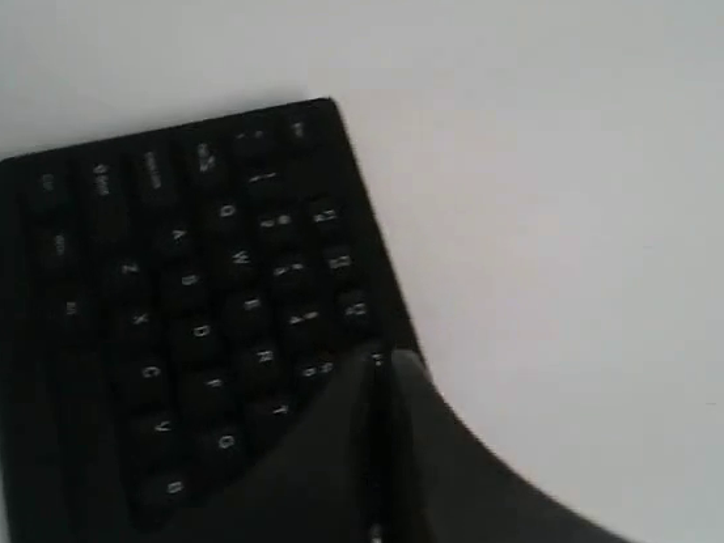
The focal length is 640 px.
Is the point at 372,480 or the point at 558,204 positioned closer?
the point at 372,480

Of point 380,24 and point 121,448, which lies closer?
point 121,448

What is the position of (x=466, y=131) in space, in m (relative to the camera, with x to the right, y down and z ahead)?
(0.047, -0.063, 0.287)

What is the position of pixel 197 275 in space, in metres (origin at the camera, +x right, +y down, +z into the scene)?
(-0.059, 0.001, 0.230)

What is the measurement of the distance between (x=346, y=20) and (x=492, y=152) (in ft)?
0.304

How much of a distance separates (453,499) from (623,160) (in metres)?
0.262

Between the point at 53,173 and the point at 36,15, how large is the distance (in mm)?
88

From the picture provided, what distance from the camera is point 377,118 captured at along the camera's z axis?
283mm

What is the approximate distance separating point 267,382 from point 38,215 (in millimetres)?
103

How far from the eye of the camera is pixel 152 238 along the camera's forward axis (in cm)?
23.3

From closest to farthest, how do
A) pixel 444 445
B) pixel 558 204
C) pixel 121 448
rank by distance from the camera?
1. pixel 444 445
2. pixel 121 448
3. pixel 558 204

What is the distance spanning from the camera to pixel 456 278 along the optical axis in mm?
263

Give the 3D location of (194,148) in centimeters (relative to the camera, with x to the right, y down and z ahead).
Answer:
(-6.4, -4.7, 24.8)

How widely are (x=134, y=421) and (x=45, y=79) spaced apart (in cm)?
15.1

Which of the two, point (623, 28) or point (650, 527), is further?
point (623, 28)

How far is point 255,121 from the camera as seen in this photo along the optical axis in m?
0.256

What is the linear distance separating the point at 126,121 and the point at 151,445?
134mm

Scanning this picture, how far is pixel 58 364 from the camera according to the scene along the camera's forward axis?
218 mm

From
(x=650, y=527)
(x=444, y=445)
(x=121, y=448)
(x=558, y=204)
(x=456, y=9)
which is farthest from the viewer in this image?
(x=456, y=9)

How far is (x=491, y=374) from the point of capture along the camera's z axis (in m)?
0.252

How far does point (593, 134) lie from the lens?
0.972ft

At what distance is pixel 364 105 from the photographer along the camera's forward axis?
0.934 feet

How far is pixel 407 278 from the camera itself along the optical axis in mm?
260
